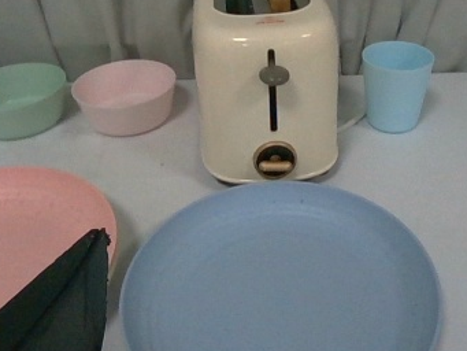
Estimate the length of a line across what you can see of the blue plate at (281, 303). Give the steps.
True size ≈ 22.3 cm
Edge pixels: (119, 307), (440, 307)
Size in the image = 440 − 119 = 321 px
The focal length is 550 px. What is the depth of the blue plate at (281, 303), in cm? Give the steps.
Depth = focal length × true size / size in the image = 550 × 22.3 / 321 = 38.2 cm
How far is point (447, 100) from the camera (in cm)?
65.7
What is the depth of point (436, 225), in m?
0.48
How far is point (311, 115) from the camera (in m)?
0.49
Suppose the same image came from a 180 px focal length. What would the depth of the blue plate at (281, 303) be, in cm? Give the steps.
Depth = focal length × true size / size in the image = 180 × 22.3 / 321 = 12.5 cm
